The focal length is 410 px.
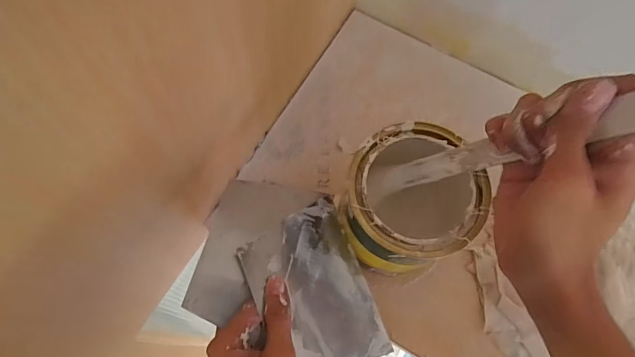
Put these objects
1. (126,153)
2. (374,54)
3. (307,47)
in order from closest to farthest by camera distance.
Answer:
(126,153) → (307,47) → (374,54)

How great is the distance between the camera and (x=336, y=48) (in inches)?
19.27

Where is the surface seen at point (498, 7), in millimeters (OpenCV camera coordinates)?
(192, -182, 432)

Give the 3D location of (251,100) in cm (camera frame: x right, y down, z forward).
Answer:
(-6.1, -7.2, 37.6)

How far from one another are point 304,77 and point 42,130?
0.318m

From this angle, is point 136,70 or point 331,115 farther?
point 331,115

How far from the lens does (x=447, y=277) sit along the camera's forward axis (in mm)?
406

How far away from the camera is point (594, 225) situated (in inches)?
8.28

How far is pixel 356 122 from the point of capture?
465 mm

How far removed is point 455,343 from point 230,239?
0.777 ft

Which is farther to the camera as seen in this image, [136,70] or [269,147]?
[269,147]

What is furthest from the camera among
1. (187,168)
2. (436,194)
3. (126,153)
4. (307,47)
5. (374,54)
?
(374,54)

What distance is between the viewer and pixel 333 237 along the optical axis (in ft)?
1.178

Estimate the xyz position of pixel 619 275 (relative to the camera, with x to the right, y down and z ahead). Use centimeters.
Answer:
(29.0, 9.3, 39.2)

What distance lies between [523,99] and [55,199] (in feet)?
0.897

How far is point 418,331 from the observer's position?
395 millimetres

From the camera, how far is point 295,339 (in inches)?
12.42

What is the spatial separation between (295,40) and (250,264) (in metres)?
0.219

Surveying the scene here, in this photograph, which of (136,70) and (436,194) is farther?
(436,194)

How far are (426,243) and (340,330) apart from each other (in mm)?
109

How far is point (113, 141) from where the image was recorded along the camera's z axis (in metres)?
0.233

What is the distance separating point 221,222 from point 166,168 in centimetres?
7.0

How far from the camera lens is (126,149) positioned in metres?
0.245
